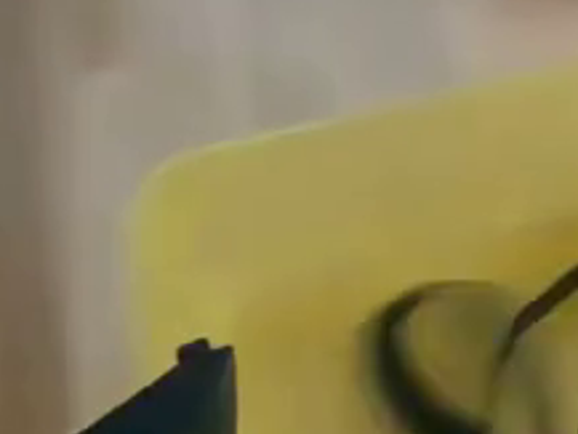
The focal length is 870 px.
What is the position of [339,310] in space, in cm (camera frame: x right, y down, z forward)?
(1.5, 2.8, 25.5)

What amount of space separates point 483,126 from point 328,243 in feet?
0.211

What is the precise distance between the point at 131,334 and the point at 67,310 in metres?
0.023

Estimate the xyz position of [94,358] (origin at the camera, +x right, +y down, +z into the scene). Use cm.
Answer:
(-5.8, 4.2, 26.3)

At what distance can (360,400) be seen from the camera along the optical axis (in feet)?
0.794

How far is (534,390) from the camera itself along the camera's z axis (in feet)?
0.757

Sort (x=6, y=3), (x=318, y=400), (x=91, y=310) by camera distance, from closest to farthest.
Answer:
(x=318, y=400) < (x=91, y=310) < (x=6, y=3)

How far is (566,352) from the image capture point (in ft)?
0.771

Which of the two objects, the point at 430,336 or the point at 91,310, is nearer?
the point at 430,336

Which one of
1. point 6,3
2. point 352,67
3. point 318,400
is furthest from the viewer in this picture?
point 6,3

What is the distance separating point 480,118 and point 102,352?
5.51 inches

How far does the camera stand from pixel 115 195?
291 mm

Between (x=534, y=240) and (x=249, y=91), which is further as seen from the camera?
(x=249, y=91)

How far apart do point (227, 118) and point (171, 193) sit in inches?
1.33

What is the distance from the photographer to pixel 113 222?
286 millimetres

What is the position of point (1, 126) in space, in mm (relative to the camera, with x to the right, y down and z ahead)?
(-102, -32, 314)

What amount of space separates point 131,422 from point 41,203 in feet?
0.732

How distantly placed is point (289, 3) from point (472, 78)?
0.076m

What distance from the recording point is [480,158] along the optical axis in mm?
272

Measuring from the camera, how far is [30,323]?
0.272m

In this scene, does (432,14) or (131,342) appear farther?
(432,14)

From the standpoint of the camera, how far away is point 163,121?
0.995 ft

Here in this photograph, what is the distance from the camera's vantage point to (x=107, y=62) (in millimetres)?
320
